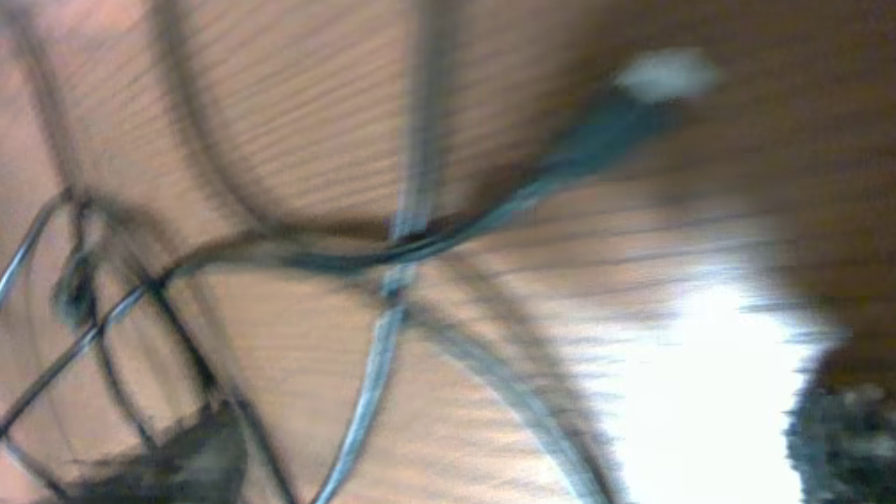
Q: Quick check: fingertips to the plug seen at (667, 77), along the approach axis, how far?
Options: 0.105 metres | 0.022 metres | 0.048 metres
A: 0.022 metres
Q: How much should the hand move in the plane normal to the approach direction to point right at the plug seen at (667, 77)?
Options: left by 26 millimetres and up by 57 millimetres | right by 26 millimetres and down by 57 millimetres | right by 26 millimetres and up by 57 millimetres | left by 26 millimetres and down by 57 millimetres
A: right by 26 millimetres and up by 57 millimetres
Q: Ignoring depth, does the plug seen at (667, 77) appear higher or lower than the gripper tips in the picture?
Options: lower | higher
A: higher
